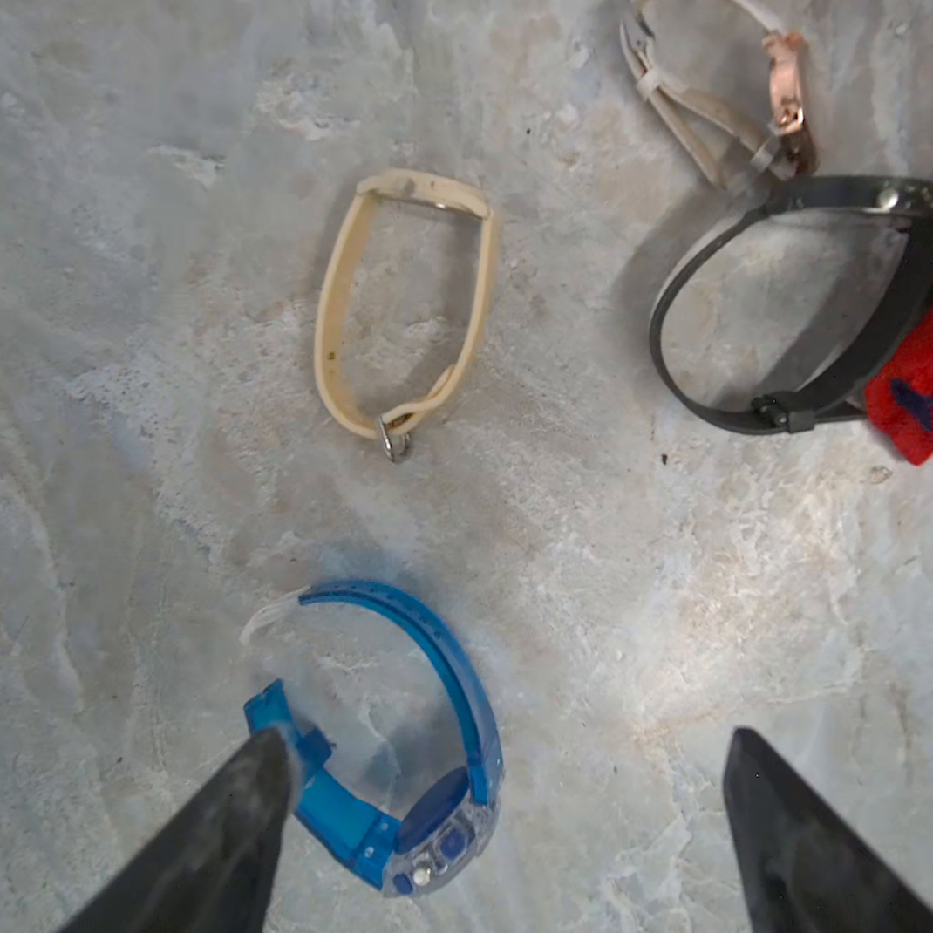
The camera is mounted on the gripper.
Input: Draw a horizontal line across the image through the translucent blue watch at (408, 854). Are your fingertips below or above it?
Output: above
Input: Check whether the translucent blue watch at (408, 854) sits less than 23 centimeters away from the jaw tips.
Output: yes
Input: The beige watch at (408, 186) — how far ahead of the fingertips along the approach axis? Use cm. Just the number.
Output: 10.0
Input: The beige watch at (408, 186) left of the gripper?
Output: yes
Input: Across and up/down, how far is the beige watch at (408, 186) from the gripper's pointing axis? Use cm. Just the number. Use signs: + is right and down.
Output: (-2.7, -7.0)
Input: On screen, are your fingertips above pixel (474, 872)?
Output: yes
